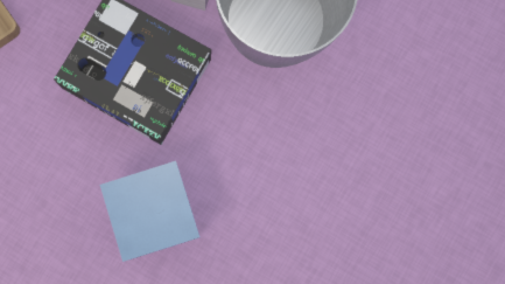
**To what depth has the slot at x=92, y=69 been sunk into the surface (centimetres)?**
1.6 cm

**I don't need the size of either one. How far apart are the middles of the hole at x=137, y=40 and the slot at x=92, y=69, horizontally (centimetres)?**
3.2 cm

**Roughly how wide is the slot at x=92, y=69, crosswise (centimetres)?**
0.9 cm

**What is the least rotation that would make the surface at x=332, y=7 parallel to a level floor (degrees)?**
78°

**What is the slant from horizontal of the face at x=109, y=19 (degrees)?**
0°

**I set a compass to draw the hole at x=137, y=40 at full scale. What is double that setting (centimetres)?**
0.8 cm

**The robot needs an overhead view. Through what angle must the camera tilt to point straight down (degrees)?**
10°

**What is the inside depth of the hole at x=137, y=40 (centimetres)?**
0.6 cm

